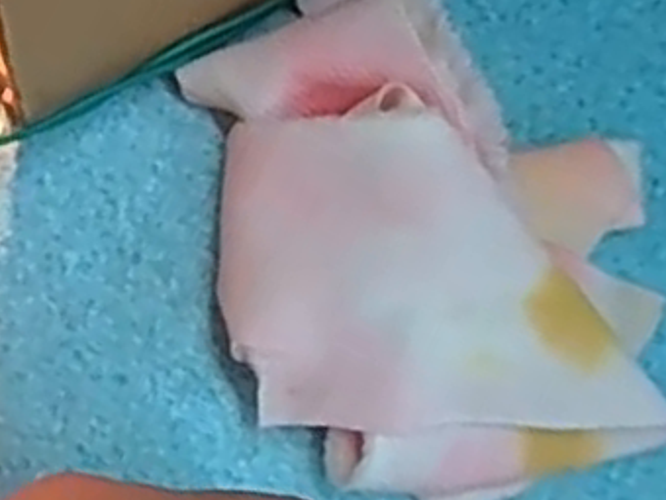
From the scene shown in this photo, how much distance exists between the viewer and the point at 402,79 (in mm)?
338

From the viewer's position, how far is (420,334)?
0.33 m

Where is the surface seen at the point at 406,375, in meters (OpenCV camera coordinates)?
(0.017, 0.031, 0.334)

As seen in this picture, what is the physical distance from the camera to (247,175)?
1.133 feet

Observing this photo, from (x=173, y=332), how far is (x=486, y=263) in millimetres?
88

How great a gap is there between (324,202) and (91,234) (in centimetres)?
7.0

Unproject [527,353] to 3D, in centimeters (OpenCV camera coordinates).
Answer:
(4.6, 2.5, 33.7)

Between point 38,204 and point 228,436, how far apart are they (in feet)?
0.27

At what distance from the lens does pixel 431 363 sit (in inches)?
13.14

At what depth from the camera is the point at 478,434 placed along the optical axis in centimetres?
34.6

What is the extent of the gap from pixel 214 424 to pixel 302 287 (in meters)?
0.05

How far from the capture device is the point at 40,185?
35.5 centimetres

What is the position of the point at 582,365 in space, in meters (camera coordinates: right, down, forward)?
(0.060, 0.028, 0.344)

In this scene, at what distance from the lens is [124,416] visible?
0.35 m

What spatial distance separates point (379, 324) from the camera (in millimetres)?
333

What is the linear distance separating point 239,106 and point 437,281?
0.07 m

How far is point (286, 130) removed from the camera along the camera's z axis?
34.1 cm

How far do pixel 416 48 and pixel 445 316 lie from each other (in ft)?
0.22
